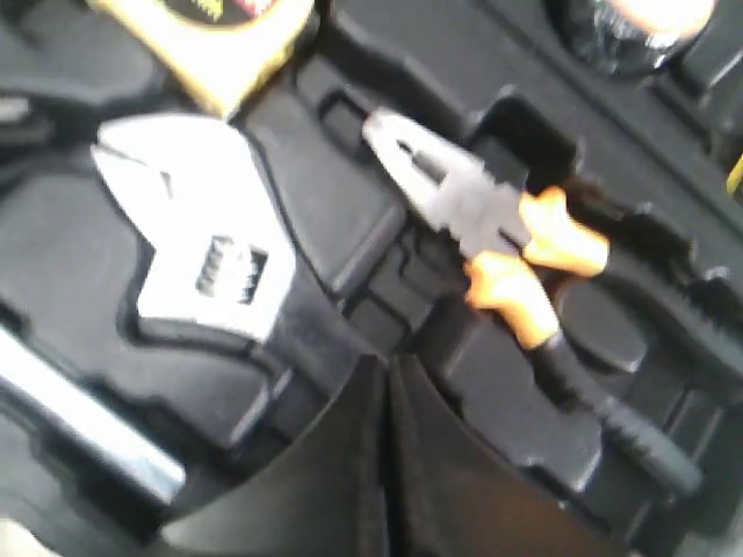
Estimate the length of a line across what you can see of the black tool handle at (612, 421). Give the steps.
True size ≈ 1.1 cm
Endpoints: (604, 430), (628, 406)
Apparent size = √((628 - 604)² + (430 - 406)²) = 34 px
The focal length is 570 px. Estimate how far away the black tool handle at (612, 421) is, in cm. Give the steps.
Depth = focal length · true size / apparent size = 570 · 1.1 / 34 = 18.4 cm
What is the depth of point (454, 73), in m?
0.169
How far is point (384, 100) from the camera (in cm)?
17.3
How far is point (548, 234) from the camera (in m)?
0.181
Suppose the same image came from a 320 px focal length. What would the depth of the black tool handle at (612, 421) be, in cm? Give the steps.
Depth = focal length · true size / apparent size = 320 · 1.1 / 34 = 10.4 cm
